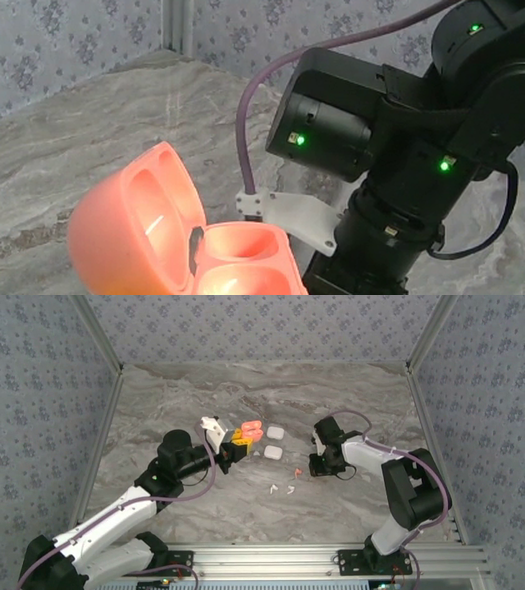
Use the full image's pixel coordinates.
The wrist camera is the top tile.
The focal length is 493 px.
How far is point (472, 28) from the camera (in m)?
0.26
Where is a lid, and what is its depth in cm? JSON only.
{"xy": [130, 226], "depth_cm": 6.4}
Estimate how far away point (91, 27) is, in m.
0.75
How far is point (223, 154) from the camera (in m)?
0.61
